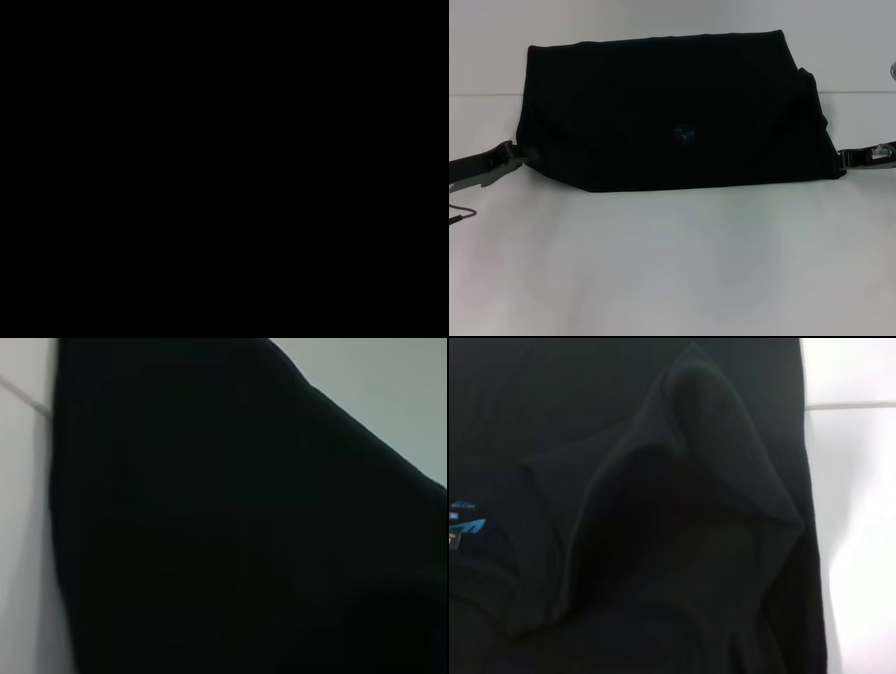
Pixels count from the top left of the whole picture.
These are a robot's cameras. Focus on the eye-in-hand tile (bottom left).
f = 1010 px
Query: I'd like the distance from the camera to the surface at (435,512). [cm] Roughly is fine.
Result: 49 cm
Query: does the surface at (240,633) sit closer to the lens than the surface at (113,349) does
True or false?
Result: true
Query: How far away from the viewer does the surface at (269,451) sit? [cm] Roughly is fine.
Result: 41 cm
Query: Can you tell how far the surface at (167,644) is from the camera? [cm] Roughly is fine.
Result: 29 cm
Query: The surface at (106,384) closer than 20 cm to the lens? True or false?
Result: false
Query: Please report the distance between the lens and the surface at (2,405). [cm] Roughly is fine.
Result: 32 cm
